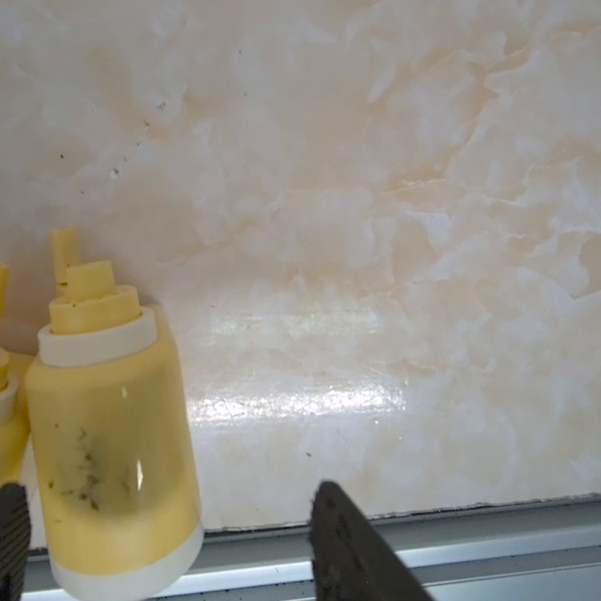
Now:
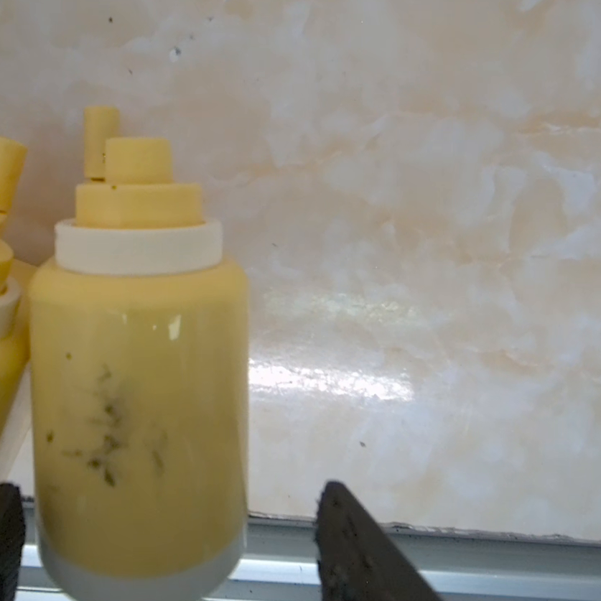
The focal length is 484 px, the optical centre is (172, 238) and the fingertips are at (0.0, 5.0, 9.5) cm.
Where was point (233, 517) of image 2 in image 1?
[188, 520]
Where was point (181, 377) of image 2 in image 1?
[135, 427]
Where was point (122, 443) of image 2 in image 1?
[100, 479]
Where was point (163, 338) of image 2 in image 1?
[119, 401]
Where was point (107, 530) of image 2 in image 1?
[97, 543]
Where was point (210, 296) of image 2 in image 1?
[151, 367]
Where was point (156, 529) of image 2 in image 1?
[133, 537]
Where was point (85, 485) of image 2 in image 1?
[79, 513]
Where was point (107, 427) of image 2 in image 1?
[88, 470]
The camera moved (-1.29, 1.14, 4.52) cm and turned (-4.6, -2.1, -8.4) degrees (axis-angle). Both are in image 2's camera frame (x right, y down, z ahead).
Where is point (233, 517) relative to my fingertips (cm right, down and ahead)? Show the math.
Same point in image 1: (188, 520)
Lens distortion: small
Without the rotation = (188, 520) rotated by (4.6, 2.1, 8.4) degrees = (168, 471)
Disparity in x = 168 - 233 = -65 px
Pixels from centre = 168 - 172 = -4 px
Depth = (focal length · move right - pixels from centre · move ahead) / disparity = (484 · (-1.29) - (-4) · 4.52) / (-65) = (-624.36 - (-18.08)) / (-65) = -606.28 / (-65) = 9.3 cm
Right of the camera ≈ 1.2 cm
Down from the camera ≈ 5.0 cm
Offset = (right, down, depth) - fingertips = (1.2, 5.0, 9.3) - (0.0, 5.0, 9.5) = (1.2, 0.0, -0.2) cm
Would closing now pinch that exact spot? yes
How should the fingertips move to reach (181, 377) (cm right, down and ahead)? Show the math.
Same point in image 1: (135, 427)
Lens distortion: small
Without the rotation = (135, 427) rotated by (4.6, 2.1, 8.4) degrees = (130, 377)
Disparity in x = 130 - 181 = -51 px
Pixels from centre = 130 - 172 = -42 px
Depth = (focal length · move right - pixels from centre · move ahead) / disparity = (484 · (-1.29) - (-42) · 4.52) / (-51) = (-624.36 - (-189.84)) / (-51) = -434.52 / (-51) = 8.5 cm
Right of the camera = (x - centre x) · depth / focal length = (181 - 172) · 8.5 / 484 = 0.2 cm
Down from the camera = (y - centre y) · depth / focal length = (377 - 238) · 8.5 / 484 = 2.4 cm
Offset = (right, down, depth) - fingertips = (0.2, 2.4, 8.5) - (0.0, 5.0, 9.5) = (0.2, -2.6, -1.0) cm
Would closing now pinch that exact spot? no
